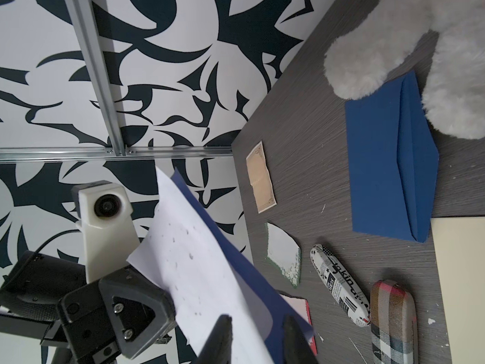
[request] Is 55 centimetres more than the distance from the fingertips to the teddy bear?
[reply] Yes.
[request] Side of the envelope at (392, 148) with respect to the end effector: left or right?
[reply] Right.
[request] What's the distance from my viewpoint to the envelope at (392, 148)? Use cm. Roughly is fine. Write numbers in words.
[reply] Thirty-four centimetres.
